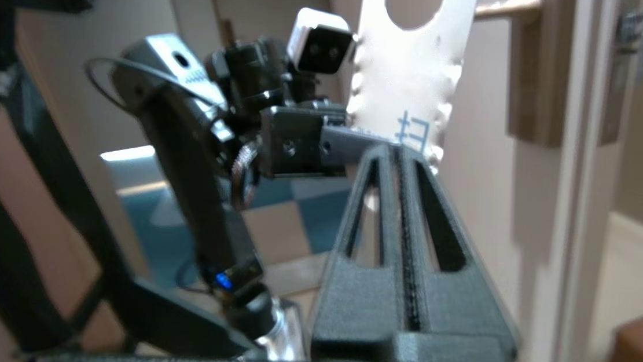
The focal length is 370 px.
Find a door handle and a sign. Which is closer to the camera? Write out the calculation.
Door handle: at (506, 6), depth ≈ 38.3 cm
Sign: at (411, 81), depth ≈ 20.8 cm
Depths: 20.8 < 38.3
Closer to the camera: sign
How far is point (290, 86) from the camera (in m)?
0.323
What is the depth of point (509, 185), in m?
0.532
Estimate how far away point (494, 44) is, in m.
0.490
